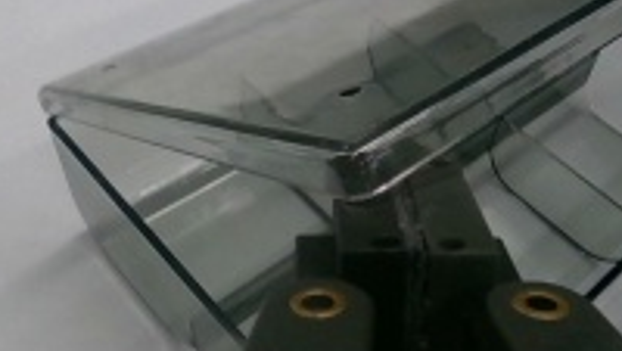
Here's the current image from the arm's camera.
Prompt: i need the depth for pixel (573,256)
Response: roughly 21.5 centimeters

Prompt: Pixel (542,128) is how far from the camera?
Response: roughly 24.8 centimeters

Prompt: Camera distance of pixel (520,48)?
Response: roughly 10.6 centimeters

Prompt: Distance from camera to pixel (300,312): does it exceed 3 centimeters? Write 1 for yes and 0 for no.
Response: 1

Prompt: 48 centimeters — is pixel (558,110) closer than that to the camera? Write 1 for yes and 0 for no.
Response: 1

